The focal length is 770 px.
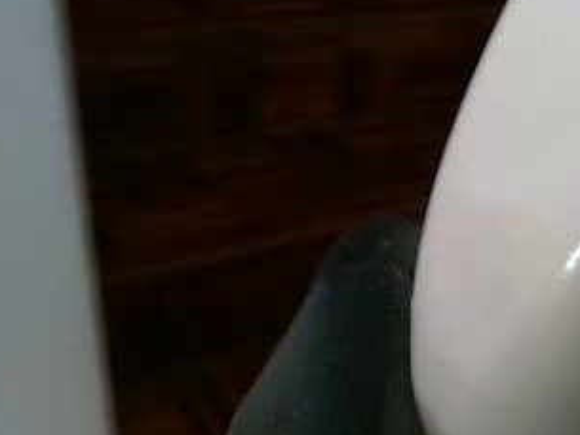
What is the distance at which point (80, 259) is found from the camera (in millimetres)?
496

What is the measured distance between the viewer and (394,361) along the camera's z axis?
0.059 meters

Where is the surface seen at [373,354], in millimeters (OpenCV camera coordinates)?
(6, 11, 59)

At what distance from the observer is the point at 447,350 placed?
0.056m

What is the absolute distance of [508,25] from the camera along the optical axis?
6.0 centimetres

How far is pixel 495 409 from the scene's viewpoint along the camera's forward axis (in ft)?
0.173

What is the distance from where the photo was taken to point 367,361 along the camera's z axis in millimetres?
58

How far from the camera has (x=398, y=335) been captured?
6.1cm

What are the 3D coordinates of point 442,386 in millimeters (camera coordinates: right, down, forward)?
(11, 13, 56)

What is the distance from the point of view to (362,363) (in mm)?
58

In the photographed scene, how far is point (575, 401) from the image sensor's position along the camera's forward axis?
1.98 inches
